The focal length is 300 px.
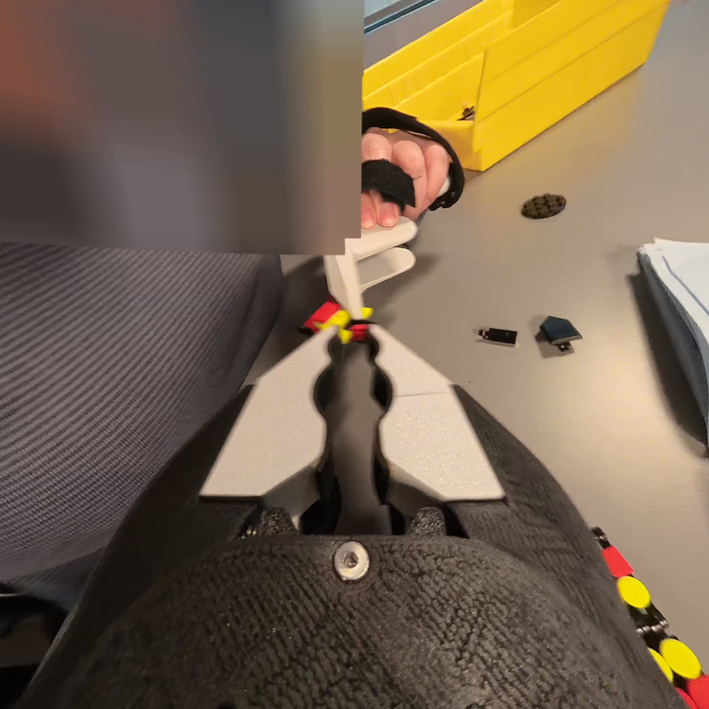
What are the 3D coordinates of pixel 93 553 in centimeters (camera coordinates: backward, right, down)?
(-18.4, -16.1, 12.3)

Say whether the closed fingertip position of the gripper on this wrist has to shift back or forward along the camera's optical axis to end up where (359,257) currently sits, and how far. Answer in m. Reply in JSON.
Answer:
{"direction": "forward", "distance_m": 0.022}

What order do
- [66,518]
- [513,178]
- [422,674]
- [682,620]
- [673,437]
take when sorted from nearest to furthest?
1. [422,674]
2. [682,620]
3. [673,437]
4. [66,518]
5. [513,178]

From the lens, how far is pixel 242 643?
4.2 centimetres

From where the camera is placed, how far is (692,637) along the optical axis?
0.095m

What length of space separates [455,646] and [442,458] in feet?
0.115

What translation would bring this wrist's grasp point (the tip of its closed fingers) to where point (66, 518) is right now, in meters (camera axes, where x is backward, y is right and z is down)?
(-0.003, -0.151, 0.099)

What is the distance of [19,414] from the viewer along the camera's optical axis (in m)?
0.130

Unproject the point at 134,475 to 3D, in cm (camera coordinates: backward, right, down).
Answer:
(-17.0, -12.6, 6.9)

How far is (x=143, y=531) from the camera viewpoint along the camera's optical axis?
2.29 inches

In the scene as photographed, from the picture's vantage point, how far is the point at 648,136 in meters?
0.270

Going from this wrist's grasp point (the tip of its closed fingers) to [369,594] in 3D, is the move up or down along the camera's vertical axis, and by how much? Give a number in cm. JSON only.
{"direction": "down", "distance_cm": 5.1}

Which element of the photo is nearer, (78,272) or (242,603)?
(242,603)

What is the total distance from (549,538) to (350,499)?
0.116 meters

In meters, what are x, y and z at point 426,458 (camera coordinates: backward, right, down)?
(-0.072, 0.017, 0.025)

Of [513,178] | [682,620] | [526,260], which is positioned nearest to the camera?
[682,620]

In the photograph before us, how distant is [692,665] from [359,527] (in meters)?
0.114

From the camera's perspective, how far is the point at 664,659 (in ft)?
0.290

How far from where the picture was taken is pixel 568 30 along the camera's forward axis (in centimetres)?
27.5

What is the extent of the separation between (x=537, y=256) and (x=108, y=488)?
31.5 centimetres

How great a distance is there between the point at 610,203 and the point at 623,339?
5.51 inches

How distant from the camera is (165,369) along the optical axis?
176 millimetres

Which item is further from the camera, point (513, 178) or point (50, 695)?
point (513, 178)

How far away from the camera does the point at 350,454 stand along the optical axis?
17.4 cm

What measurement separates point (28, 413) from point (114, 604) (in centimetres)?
13.5

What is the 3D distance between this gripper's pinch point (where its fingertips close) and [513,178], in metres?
0.275

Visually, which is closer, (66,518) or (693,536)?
(693,536)
